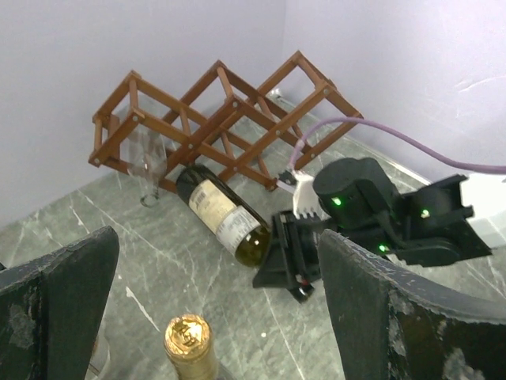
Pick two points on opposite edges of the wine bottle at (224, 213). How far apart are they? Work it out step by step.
True size ≈ 7.0 cm
Opposite edges: (209, 228), (240, 198)
Size in pixels = √((240 - 209)² + (228 - 198)²) = 43 px
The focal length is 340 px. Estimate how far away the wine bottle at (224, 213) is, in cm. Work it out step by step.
Depth = focal length · true size / size in pixels = 340 · 7.0 / 43 = 55.3 cm
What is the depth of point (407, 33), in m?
0.659
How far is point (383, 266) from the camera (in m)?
0.098
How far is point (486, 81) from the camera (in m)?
0.597
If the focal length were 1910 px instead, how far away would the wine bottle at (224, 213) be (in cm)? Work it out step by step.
Depth = focal length · true size / size in pixels = 1910 · 7.0 / 43 = 310.9 cm
